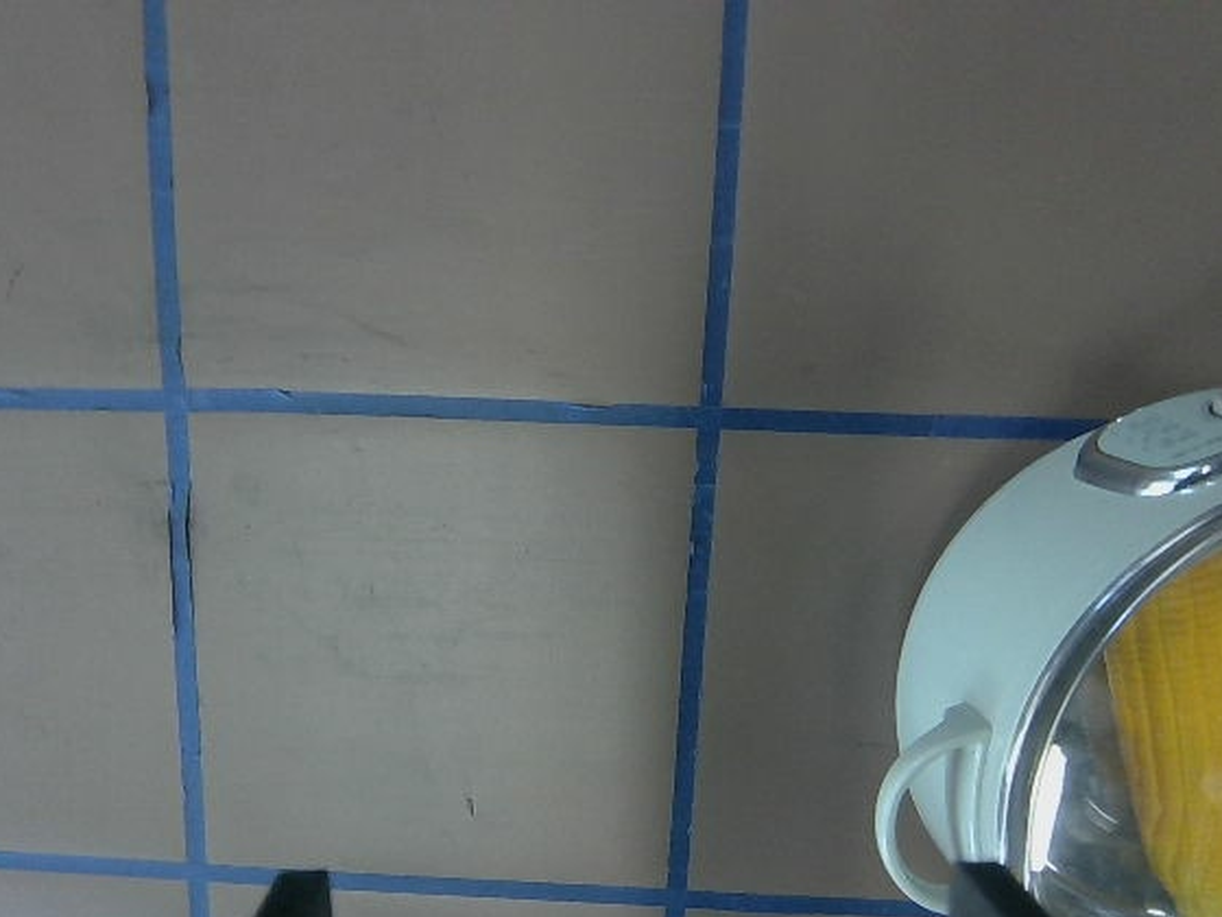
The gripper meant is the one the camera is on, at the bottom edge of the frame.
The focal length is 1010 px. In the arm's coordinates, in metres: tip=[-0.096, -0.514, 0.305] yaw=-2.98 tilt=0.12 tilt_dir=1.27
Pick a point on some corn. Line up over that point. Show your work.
Corn: pixel (1175, 664)
Spot straight below the gripper: (615, 516)
Offset right in the picture ~ 0.204 m
Offset up in the picture ~ -0.038 m
Picture right, in the arm's axes = (cos(yaw), sin(yaw)) = (cos(-2.98), sin(-2.98)) = (-0.987, -0.161)
Picture up, in the arm's axes = (-sin(yaw), cos(yaw)) = (0.161, -0.987)
Move = offset right * picture right + offset up * picture up = 0.204 * (-0.987, -0.161) + (-0.038) * (0.161, -0.987) = (-0.207, 0.005) m
Target = tip + move = (-0.096, -0.514) + (-0.207, 0.005) = (-0.303, -0.509) m
Distance to move = sqrt((-0.207)**2 + 0.005**2) = 0.207 m
Lined up to begin with (within 0.02 m)? 0.207 >= 0.02, so no
